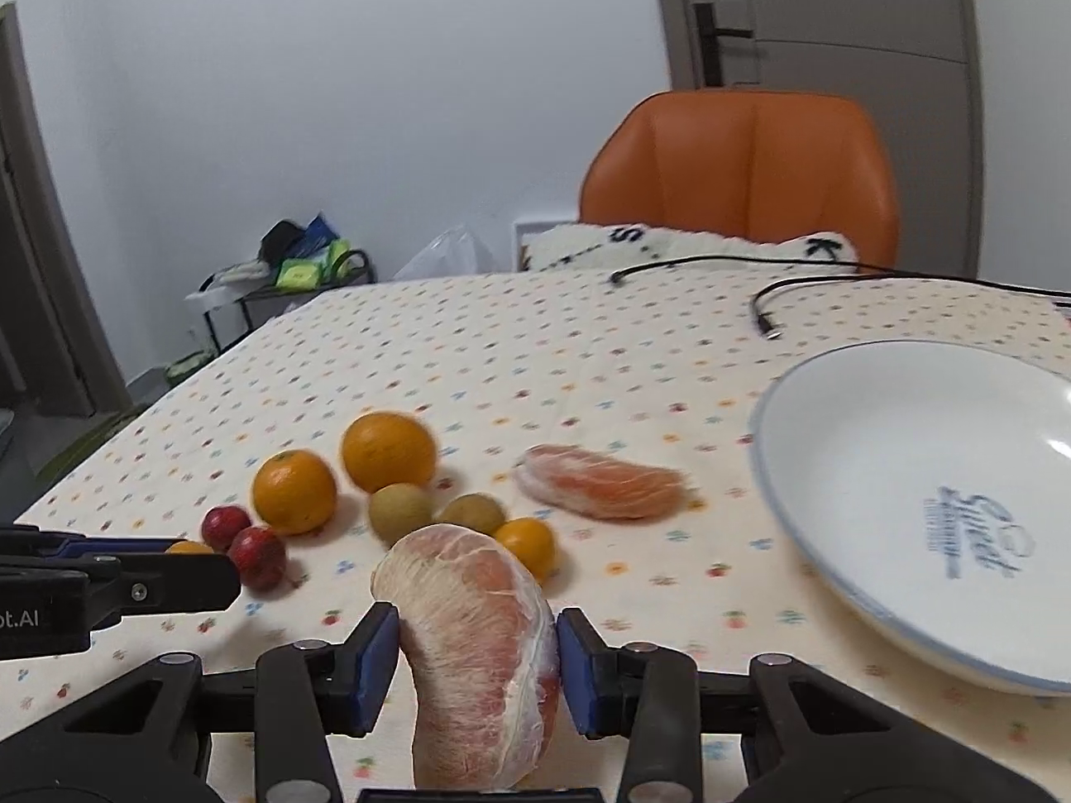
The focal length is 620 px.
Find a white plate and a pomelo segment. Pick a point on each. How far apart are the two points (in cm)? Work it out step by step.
White plate: pixel (952, 486), depth ≈ 20.7 cm
Pomelo segment: pixel (474, 617), depth ≈ 12.4 cm
Gap in the image plane ≈ 20.3 cm
Depth gap = 20.7 - 12.4 = 8.3 cm
Distance = √(gap in the image plane² + depth gap²) = √(20.3² + 8.3²) = 21.9 cm
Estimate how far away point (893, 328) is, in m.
0.347
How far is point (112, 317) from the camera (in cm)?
241.4
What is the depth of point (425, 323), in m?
0.479
